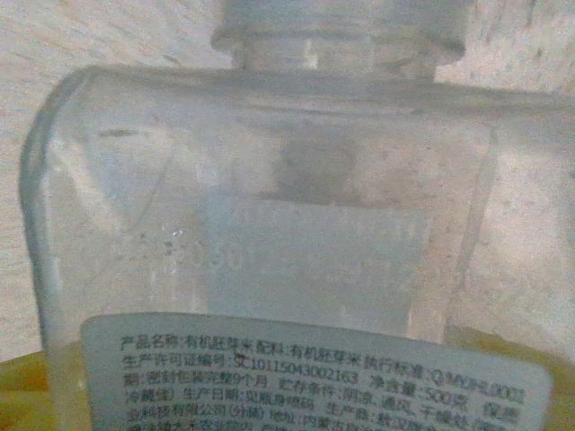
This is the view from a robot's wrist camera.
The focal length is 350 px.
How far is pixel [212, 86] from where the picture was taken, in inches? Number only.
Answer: 6.0
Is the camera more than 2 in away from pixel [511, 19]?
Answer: yes
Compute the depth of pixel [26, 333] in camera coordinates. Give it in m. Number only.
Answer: 0.205
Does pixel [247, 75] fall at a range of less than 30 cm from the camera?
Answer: yes
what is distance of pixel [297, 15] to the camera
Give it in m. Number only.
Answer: 0.132
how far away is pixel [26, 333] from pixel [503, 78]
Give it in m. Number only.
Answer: 0.272
